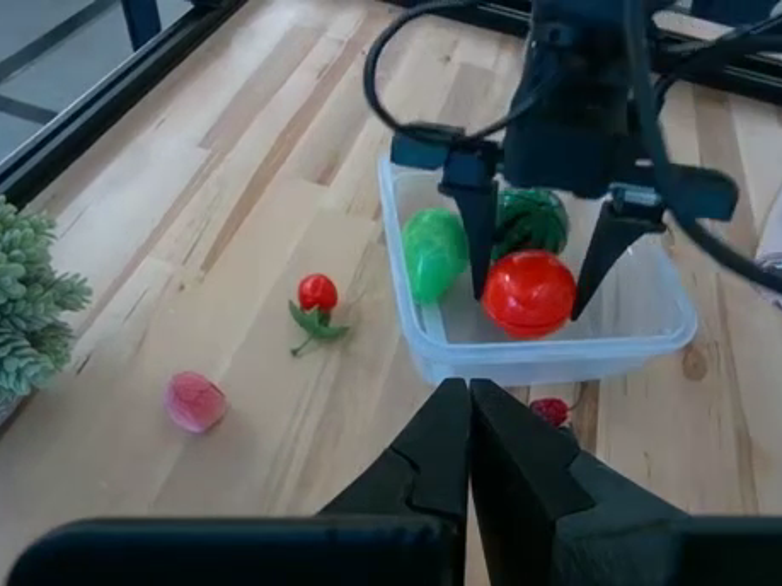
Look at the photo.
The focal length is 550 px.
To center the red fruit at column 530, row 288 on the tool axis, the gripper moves 2.0 in to the right and 1.7 in down.
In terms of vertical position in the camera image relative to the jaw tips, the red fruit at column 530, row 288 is further up.
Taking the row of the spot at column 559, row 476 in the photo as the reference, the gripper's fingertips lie above it.
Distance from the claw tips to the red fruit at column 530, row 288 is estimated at 9.1 in.
